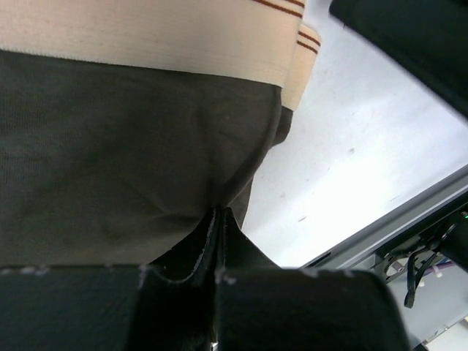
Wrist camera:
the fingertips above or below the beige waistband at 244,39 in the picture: below
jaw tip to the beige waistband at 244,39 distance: 0.082 m
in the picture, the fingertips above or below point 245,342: above
